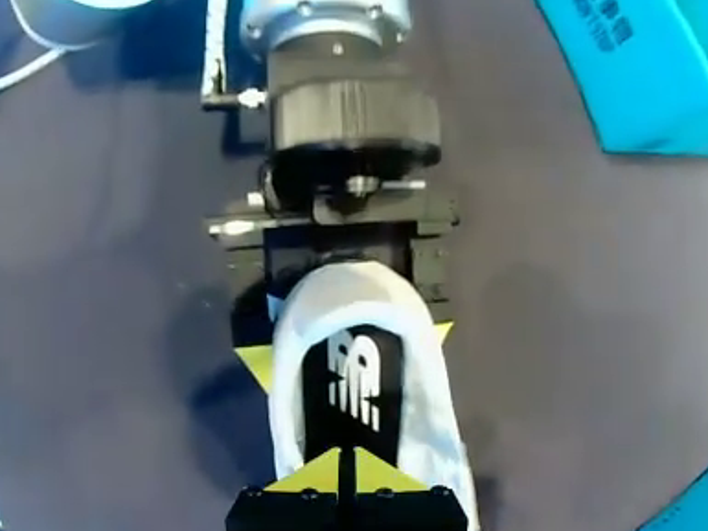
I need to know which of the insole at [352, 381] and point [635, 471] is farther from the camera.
Point [635, 471]
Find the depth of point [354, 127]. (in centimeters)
12.3 centimeters
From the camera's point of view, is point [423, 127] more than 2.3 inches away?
Yes
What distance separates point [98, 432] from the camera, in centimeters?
21.8 centimeters
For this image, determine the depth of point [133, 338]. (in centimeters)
22.9 centimeters
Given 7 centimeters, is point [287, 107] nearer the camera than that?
No
